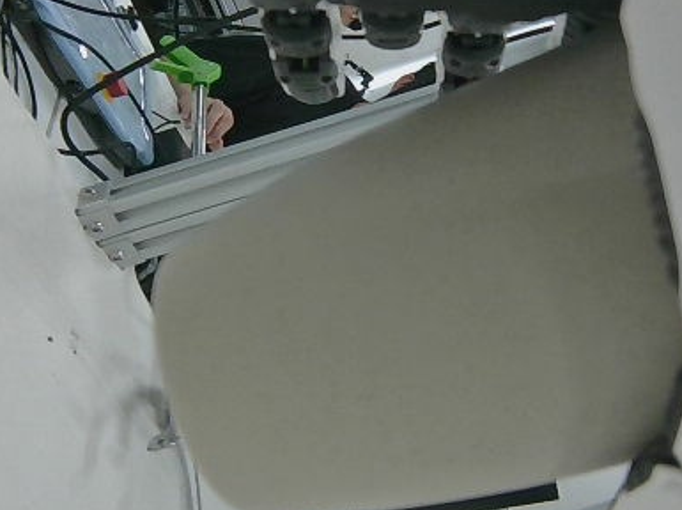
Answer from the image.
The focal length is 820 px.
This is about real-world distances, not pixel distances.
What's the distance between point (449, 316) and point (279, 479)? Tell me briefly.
Estimated: 1.6in.
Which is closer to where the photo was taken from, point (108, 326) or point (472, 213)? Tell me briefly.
point (472, 213)
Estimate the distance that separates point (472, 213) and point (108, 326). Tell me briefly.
The distance is about 21.7in.
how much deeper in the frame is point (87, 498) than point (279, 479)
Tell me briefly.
15.6in, approximately.
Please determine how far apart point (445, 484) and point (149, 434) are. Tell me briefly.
I'd say 21.9in.
